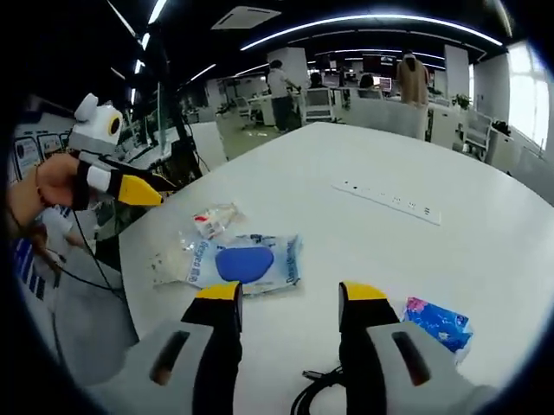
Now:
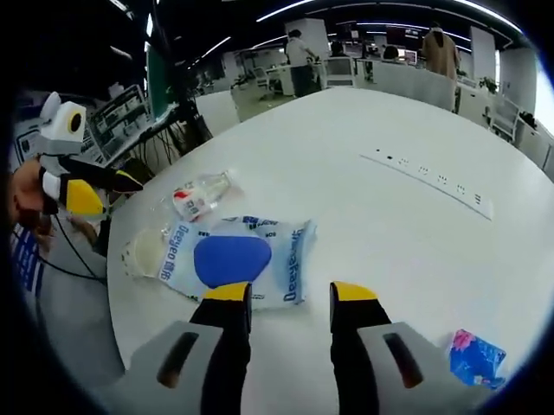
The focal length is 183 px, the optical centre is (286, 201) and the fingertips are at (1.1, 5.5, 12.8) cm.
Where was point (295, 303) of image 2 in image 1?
[293, 284]
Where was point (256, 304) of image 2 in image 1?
[266, 288]
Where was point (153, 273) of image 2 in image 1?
[182, 278]
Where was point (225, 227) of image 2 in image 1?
[237, 242]
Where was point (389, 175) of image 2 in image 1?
[354, 201]
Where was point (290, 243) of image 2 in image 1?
[286, 249]
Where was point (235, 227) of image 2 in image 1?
[245, 242]
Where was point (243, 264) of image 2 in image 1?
[255, 265]
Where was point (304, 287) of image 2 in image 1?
[299, 272]
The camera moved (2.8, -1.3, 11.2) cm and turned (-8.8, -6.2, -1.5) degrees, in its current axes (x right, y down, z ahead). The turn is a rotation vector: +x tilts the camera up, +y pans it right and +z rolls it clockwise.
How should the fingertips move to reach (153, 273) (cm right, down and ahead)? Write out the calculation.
In image 1: (182, 278)
Lens distortion: too large to triangulate
Estimated depth: about 19.1 cm
Right of the camera: about -18.8 cm
Down from the camera: about 10.2 cm
Offset = (right, down, depth) - fingertips = (-18.8, 10.2, 19.1) - (1.1, 5.5, 12.8) = (-19.9, 4.7, 6.3) cm
Between the fingers? no
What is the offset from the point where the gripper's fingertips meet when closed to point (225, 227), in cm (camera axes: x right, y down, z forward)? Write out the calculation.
In image 1: (237, 242)
Lens distortion: small
Without the rotation = (237, 242) rotated by (8.8, 6.2, 1.5) degrees = (258, 212)
Parallax in x = 258 - 225 = 33 px
Pixels from centre = 258 - 286 = -28 px
Depth = (focal length * move right - pixels from centre * move ahead) / parallax = (183 * 2.8 - (-28) * 11.2) / 33 = (512.4 - (-313.6)) / 33 = 826 / 33 = 25.0 cm
Right of the camera: about -8.8 cm
Down from the camera: about 3.8 cm
Offset = (right, down, depth) - fingertips = (-8.8, 3.8, 25.0) - (1.1, 5.5, 12.8) = (-9.9, -1.7, 12.2) cm
Between the fingers? no
